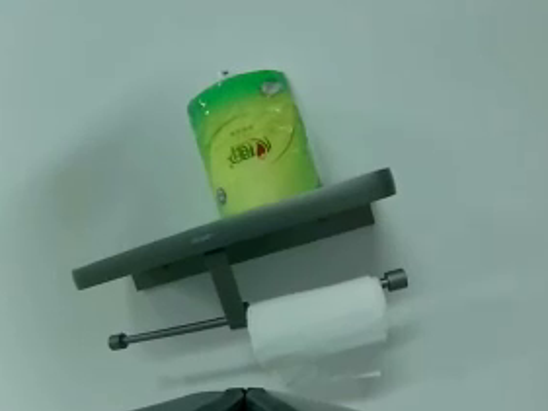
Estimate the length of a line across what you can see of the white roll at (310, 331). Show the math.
Real size ≈ 10.5 cm
Edge pixels: (251, 336), (387, 325)
Size in the image = √((387 − 251)² + (336 − 325)²) = 136 px
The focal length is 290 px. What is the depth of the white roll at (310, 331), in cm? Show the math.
Distance from the camera = focal length × real size ÷ size in the image = 290 × 10.5 ÷ 136 = 22.4 cm
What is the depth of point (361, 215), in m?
0.285
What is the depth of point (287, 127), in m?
0.215
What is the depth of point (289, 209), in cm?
20.3
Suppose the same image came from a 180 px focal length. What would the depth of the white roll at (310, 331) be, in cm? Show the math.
Distance from the camera = focal length × real size ÷ size in the image = 180 × 10.5 ÷ 136 = 13.9 cm
